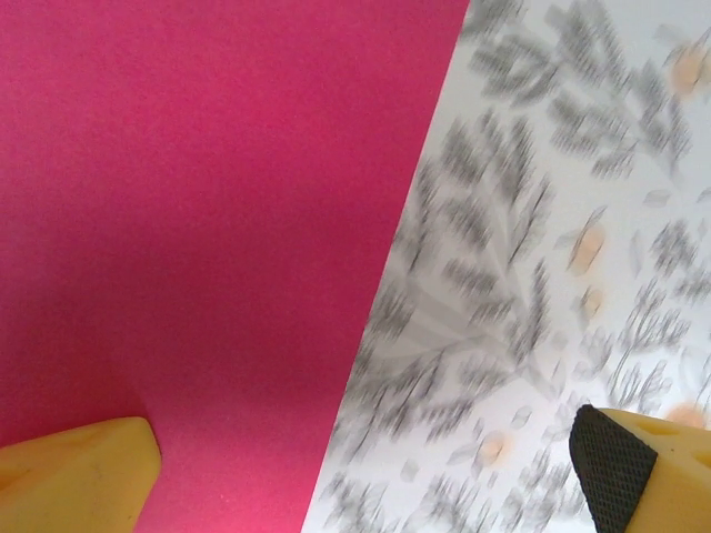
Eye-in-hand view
In terms of depth, which comes first from the camera: the spot at (229,250) or the spot at (539,198)?
=> spot at (229,250)
Depth-wise, how much farther is the spot at (606,173) than the spot at (474,26)? Report lengths in cm. Leave out the unit.
=> 2.6
What distance is there between the spot at (474,26) and the spot at (539,198)? Report lengths in cm. Leave out the unit.
=> 4.7
Could you tell me how far apart the spot at (606,173) and the spot at (273,19) really are? Report lengths in cm. Leave out the unit.
=> 10.1
Where along the depth axis is the spot at (273,19), counting from the camera? Report lengths in cm. Leave out the unit.
=> 8.3
Range to the spot at (559,71)? Report lengths in cm. Leave out the unit.
=> 11.3
If I'm looking through this camera, how far away is the spot at (151,232)? Report lengths in cm. Leave out the unit.
=> 8.3
Could you tell me how far apart the spot at (151,232) and the spot at (229,250) really are? Report lengths in cm. Leave out the unit.
=> 1.5
